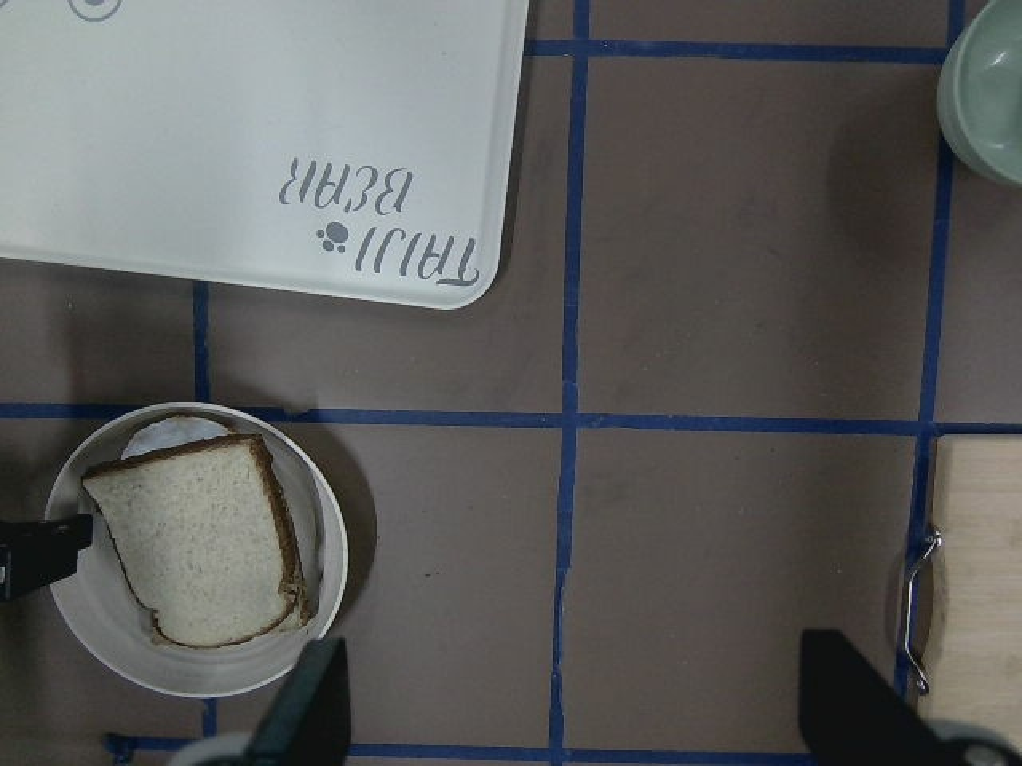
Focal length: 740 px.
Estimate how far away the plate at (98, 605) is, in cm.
50.2
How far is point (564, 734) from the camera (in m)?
0.522
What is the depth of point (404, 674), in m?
0.519
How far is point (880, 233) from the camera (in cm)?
48.1
